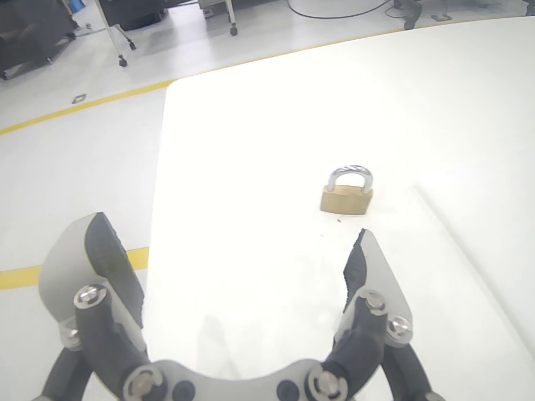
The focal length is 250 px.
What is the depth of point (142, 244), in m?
1.121
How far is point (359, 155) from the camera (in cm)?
29.2
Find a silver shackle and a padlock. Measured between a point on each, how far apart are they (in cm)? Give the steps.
Silver shackle: at (344, 170), depth ≈ 21.0 cm
Padlock: at (340, 199), depth ≈ 24.1 cm
Offset in the image plane ≈ 2.3 cm
Depth offset = 24.1 - 21.0 = 3.1 cm
Straight-line distance = √(offset in the image plane² + depth offset²) = √(2.3² + 3.1²) = 3.9 cm
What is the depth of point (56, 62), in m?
2.689
